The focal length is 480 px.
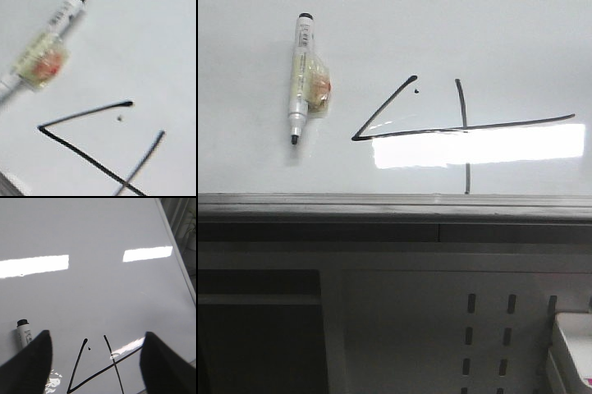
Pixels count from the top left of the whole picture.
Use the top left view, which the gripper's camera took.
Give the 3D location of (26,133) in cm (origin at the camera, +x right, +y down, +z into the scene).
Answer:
(-6.2, 3.1, 41.2)

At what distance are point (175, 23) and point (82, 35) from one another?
83 millimetres

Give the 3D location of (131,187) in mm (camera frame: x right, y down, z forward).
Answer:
(26, 69, 364)

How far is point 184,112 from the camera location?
1.226 feet

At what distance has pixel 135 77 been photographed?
400mm

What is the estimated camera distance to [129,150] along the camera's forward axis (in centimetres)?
37.6

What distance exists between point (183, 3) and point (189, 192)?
0.162 m

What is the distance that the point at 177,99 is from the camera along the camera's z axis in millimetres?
379

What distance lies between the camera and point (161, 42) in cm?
40.4

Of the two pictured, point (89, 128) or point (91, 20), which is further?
point (91, 20)

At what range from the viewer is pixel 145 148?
1.223ft

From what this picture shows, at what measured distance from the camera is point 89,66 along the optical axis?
41.8 centimetres

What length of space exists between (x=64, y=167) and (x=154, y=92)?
0.095m

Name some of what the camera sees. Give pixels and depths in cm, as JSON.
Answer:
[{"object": "marker", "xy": [38, 58], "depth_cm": 40.8}]

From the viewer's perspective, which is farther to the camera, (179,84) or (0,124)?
(0,124)

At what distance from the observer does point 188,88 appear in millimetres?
380

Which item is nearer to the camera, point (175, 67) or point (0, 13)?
point (175, 67)

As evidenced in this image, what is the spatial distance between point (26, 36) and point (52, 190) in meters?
0.152
